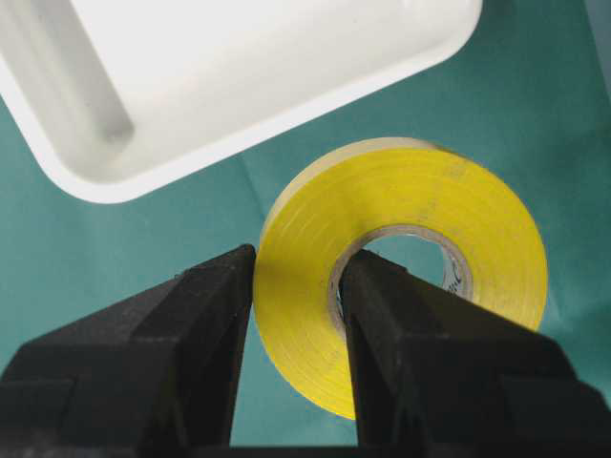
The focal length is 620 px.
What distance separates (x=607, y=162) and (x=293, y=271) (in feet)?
1.041

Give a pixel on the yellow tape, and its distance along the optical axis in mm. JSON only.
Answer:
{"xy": [418, 195], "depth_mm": 134}

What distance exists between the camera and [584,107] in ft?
1.217

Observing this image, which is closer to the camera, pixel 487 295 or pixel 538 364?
pixel 538 364

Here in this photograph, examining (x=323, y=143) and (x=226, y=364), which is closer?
(x=226, y=364)

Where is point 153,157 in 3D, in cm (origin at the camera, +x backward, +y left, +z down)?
(-28.7, 6.9, -3.7)

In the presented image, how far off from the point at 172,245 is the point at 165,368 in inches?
10.38

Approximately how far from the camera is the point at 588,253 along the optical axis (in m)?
0.402

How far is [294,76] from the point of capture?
1.064ft

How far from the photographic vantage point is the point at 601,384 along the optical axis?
436mm

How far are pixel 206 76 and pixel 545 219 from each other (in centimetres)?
22.5

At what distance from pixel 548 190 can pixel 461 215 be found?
0.274 meters

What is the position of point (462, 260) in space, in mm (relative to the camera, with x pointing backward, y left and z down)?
(-141, -36, 5)

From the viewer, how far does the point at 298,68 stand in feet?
1.063

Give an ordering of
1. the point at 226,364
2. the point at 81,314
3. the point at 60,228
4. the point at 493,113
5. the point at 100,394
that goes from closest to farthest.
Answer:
1. the point at 100,394
2. the point at 81,314
3. the point at 226,364
4. the point at 60,228
5. the point at 493,113

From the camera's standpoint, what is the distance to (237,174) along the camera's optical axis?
33.7 cm

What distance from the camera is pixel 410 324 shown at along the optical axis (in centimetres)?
9.4

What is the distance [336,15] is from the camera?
322 millimetres
